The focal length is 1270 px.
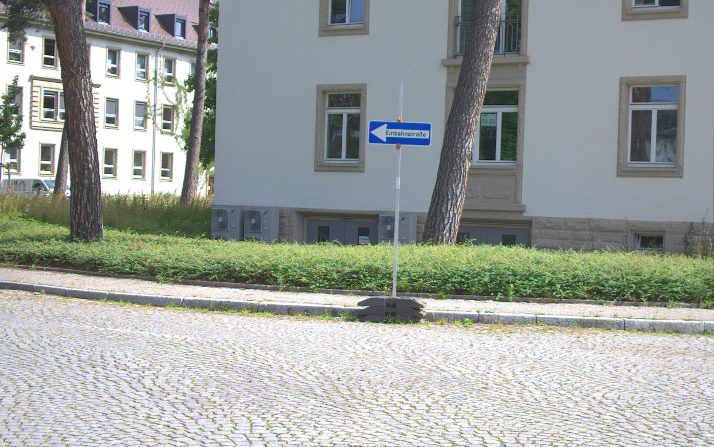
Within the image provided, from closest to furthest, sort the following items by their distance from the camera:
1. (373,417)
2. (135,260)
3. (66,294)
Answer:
(373,417)
(66,294)
(135,260)

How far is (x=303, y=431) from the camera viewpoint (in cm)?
807

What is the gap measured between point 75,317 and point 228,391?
17.8 feet

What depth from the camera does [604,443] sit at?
26.1 ft

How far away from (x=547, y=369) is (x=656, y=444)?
3.39 m

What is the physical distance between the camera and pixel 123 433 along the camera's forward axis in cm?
807

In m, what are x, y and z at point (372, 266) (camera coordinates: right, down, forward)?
(0.26, 0.67, 18.22)

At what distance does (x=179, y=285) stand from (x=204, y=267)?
46cm

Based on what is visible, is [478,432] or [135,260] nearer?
[478,432]

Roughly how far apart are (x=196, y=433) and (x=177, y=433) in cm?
12

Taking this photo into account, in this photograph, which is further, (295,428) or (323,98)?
(323,98)

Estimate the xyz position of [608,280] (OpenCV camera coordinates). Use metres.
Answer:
(3.59, 0.87, 18.00)

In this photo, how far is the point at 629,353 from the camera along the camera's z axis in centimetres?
1346

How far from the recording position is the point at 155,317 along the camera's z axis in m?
15.0

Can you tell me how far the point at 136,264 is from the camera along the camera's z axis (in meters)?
19.6

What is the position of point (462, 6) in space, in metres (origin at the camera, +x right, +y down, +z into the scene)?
(2.66, -5.17, 31.33)

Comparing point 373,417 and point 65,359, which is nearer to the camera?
point 373,417

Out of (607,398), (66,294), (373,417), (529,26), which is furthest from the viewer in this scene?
(529,26)

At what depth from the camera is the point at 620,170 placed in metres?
29.1

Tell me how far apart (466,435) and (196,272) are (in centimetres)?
1131

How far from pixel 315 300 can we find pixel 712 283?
5.83 meters

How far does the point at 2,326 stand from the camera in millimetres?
13370

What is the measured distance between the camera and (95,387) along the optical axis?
971cm
